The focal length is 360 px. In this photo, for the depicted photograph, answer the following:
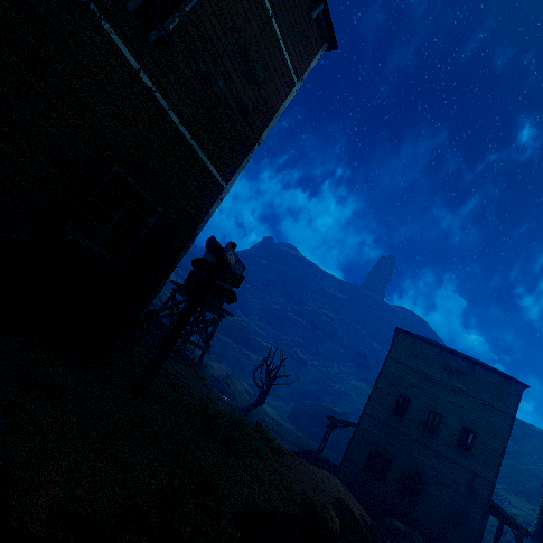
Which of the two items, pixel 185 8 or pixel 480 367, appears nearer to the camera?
pixel 185 8

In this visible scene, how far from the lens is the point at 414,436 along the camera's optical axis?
22394 mm

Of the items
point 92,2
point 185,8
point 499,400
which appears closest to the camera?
point 92,2

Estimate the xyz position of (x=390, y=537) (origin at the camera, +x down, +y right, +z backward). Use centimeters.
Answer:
(1279, 573, -1747)

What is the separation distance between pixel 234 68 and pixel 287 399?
72.5 metres

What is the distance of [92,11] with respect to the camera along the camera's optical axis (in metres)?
5.84

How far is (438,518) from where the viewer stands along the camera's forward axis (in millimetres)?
20501

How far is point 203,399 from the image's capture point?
34.1ft

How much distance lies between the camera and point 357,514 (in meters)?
8.48

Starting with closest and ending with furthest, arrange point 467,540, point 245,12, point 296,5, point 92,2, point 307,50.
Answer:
point 92,2 → point 245,12 → point 296,5 → point 307,50 → point 467,540

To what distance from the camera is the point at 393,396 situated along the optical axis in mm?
23577

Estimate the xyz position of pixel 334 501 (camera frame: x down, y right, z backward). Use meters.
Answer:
(4.82, 1.33, -7.66)

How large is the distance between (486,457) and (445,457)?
230 centimetres

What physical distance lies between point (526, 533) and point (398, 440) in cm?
750

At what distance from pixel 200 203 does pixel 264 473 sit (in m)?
6.03

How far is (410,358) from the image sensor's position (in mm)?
24249

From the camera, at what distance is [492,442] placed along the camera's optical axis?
21280 millimetres

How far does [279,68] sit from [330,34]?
257 centimetres

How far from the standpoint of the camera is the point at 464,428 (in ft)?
72.4

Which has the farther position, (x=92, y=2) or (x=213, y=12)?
(x=213, y=12)

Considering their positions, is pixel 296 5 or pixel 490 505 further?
pixel 490 505

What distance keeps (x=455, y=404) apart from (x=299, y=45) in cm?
2225

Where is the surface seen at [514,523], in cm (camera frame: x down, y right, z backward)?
(1366, 1321, -1949)
